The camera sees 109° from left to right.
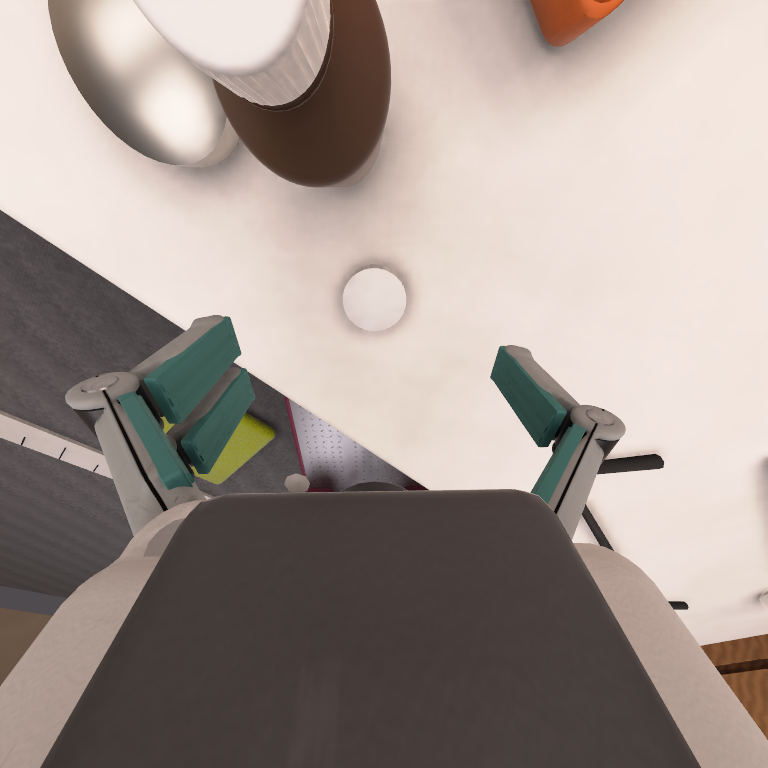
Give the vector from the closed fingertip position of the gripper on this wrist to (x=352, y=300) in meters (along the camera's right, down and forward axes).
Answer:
(-0.014, -0.040, 0.036)

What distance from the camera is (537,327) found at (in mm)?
197

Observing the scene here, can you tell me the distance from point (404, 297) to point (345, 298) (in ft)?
0.120

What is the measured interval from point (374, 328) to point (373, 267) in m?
0.038

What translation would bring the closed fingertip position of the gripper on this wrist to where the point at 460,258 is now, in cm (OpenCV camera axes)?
(5.3, -6.6, 3.6)

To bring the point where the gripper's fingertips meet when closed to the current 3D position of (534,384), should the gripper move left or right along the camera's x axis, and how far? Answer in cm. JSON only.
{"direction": "right", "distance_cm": 6.3}

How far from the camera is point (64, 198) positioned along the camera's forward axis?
0.143 m

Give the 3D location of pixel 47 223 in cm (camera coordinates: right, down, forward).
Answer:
(-18.4, -8.8, 14.9)

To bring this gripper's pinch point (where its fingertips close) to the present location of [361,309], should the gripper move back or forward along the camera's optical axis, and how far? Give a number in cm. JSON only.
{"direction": "forward", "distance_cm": 3.8}

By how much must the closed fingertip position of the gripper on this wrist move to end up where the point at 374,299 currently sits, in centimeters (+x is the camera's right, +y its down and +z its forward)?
(0.0, -4.0, 3.4)

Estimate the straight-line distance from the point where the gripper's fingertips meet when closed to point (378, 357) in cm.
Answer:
7.5

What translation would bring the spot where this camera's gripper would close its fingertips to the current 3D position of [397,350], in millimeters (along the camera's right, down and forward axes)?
(16, -14, 72)

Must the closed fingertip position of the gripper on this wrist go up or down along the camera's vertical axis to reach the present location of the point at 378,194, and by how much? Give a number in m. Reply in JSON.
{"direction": "up", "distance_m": 0.091}

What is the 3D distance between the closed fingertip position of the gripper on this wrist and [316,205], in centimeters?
9.3

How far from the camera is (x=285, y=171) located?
0.073 m

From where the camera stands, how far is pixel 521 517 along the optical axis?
0.84 inches

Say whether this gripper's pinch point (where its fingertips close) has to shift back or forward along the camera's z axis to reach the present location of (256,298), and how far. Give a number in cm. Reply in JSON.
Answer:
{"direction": "forward", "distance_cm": 4.5}

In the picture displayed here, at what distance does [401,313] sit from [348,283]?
0.124ft

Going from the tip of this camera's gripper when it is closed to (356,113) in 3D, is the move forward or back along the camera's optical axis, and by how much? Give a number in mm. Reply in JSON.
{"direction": "back", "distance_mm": 69}

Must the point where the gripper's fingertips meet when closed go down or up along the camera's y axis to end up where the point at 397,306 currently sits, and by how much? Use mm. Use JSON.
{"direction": "up", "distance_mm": 38}
